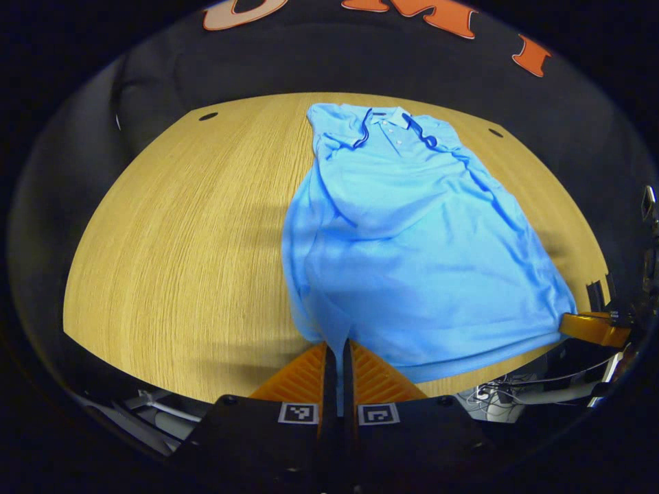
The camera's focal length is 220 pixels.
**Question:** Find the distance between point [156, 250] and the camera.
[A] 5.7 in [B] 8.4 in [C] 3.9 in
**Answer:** [B]

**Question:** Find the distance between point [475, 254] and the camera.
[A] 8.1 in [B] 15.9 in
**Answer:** [A]

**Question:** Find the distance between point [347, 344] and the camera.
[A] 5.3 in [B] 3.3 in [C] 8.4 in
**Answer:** [A]

